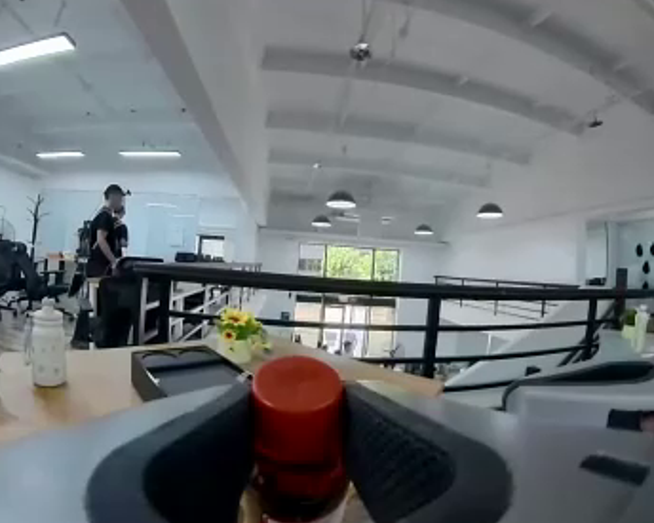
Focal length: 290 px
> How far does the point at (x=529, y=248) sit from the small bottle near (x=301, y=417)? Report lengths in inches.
266.4 in.
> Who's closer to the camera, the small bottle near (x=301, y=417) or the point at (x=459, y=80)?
The small bottle near (x=301, y=417).
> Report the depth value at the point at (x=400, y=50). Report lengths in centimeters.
302.8 cm.
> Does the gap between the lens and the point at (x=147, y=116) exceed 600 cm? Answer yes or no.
No.
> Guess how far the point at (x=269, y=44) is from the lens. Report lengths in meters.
2.943 m.
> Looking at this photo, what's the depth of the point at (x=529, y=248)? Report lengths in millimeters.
5386 mm.
